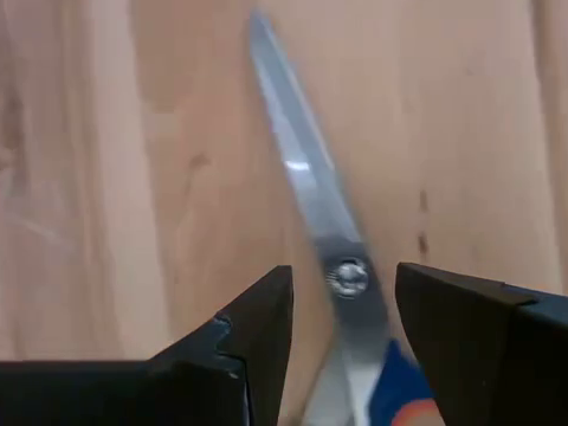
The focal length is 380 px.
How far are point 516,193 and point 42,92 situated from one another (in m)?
0.17

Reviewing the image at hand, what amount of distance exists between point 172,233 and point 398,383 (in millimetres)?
93

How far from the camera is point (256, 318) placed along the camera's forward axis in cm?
7.2

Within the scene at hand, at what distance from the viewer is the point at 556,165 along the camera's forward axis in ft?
0.40

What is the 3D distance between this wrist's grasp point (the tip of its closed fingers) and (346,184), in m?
0.04

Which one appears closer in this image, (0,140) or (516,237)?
(516,237)

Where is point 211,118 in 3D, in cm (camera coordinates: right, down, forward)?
(-2.5, -3.3, 13.5)

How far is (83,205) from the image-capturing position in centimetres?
14.1

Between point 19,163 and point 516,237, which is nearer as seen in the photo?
point 516,237

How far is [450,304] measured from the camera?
0.07 meters

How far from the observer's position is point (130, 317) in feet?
0.46

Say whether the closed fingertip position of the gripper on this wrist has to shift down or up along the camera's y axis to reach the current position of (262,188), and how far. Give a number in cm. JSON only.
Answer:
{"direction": "up", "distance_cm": 2.8}

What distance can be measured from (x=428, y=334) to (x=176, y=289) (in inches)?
3.50

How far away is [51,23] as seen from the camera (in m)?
0.14

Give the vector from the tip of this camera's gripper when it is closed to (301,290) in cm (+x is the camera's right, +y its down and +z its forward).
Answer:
(-1.1, 0.6, 2.3)

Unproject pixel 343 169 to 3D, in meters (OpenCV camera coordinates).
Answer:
(0.020, -0.015, 0.130)

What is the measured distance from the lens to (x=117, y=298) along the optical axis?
0.458 ft

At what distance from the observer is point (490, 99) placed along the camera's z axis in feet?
0.41

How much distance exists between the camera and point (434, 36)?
12.6 centimetres

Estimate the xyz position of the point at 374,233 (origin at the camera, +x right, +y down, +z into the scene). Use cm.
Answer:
(3.1, 0.7, 12.9)

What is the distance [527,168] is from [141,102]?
5.28 inches

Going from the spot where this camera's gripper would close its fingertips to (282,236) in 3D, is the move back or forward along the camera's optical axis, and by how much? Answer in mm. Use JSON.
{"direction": "forward", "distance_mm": 24}

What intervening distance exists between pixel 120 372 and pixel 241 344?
29mm
